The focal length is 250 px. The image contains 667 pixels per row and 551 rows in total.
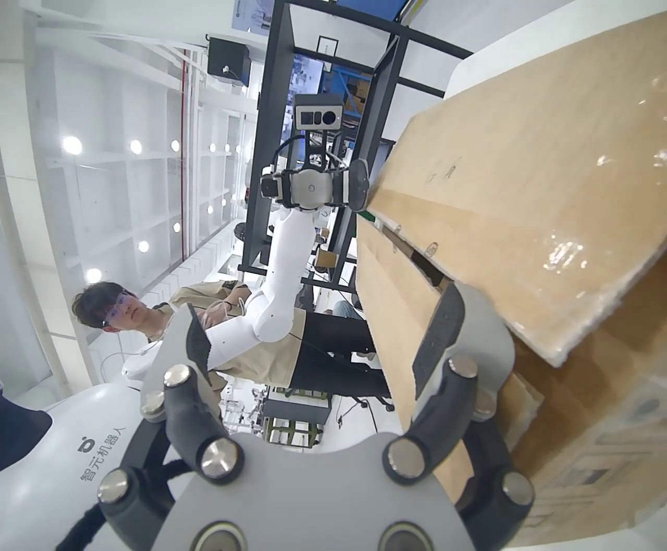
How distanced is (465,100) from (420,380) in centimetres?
20.4

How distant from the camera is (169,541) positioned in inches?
1.71

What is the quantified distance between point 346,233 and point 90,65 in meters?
4.20

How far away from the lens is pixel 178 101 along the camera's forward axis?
4.31 meters

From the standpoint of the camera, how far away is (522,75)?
0.12 metres

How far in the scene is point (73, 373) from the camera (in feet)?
10.25

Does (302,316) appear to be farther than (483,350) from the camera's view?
Yes

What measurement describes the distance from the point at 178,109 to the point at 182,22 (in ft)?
6.37

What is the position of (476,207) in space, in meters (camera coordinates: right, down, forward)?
(0.080, -0.035, 0.133)

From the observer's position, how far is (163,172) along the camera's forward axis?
14.682 ft

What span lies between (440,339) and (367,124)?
3.175ft

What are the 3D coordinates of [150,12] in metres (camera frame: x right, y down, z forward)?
(-2.097, -3.068, 2.610)

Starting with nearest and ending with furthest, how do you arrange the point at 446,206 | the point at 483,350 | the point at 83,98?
the point at 483,350 < the point at 446,206 < the point at 83,98

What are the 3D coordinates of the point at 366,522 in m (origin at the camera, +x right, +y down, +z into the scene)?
(0.008, 0.050, 0.048)

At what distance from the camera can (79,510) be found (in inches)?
9.68

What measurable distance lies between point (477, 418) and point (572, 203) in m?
0.08

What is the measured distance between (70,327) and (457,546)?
14.275 feet

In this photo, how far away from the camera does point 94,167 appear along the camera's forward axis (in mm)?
3133

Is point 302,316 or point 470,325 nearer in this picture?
point 470,325

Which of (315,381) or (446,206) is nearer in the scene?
(446,206)

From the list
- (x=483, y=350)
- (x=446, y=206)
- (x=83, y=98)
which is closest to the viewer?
(x=483, y=350)

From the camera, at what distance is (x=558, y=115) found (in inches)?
3.85

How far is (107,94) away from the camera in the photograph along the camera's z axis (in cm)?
302.0
